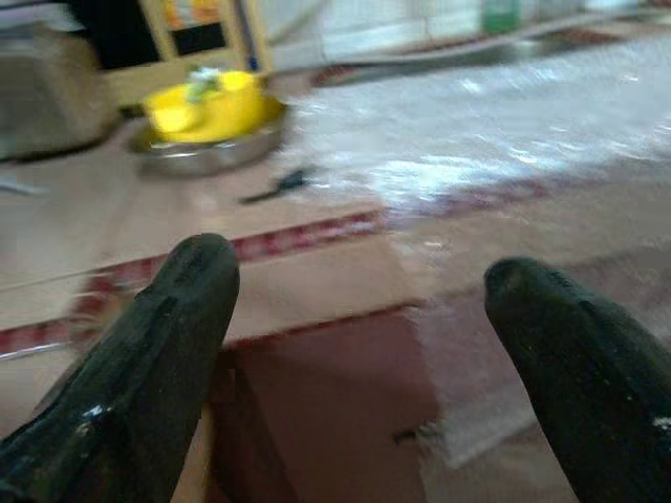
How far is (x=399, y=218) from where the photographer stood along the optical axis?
26.8 cm

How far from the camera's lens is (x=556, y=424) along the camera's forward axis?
7.7cm

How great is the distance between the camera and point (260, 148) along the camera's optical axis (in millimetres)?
377

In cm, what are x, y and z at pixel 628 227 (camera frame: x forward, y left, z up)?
(28.8, -20.1, 1.6)

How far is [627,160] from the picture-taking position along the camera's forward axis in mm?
272

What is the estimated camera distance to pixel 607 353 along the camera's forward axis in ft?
0.212

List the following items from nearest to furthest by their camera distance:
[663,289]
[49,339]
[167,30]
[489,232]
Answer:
[49,339] < [489,232] < [663,289] < [167,30]

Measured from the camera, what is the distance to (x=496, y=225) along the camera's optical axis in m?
0.275

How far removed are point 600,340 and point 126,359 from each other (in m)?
0.073

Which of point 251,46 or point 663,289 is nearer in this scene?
point 663,289

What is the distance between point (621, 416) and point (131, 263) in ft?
0.910

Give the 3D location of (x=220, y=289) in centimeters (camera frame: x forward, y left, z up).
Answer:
(9.1, 2.5, -0.8)

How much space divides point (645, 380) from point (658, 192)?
0.924 feet

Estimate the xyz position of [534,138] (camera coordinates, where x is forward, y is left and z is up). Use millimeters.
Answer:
(290, -136, 78)

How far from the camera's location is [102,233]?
316mm

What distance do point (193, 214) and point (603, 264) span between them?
0.995 feet

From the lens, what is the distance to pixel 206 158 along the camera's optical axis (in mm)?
361

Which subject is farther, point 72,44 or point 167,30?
point 167,30

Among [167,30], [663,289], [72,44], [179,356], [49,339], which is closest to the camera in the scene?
[179,356]

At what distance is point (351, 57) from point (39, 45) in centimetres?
46.1

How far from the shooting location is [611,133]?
11.11 inches

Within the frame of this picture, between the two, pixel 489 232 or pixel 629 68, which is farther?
pixel 629 68

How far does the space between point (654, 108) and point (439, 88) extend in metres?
0.156
